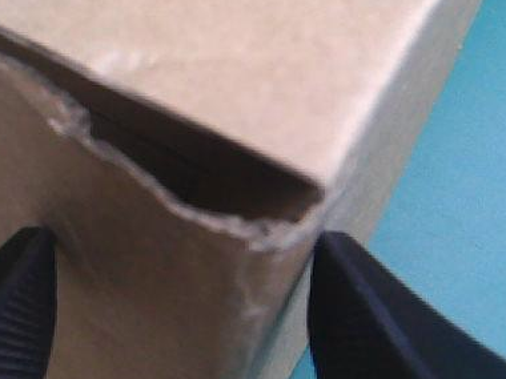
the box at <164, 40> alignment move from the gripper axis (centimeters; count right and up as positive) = (-0.3, 5.0)
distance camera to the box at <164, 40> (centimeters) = 8.8
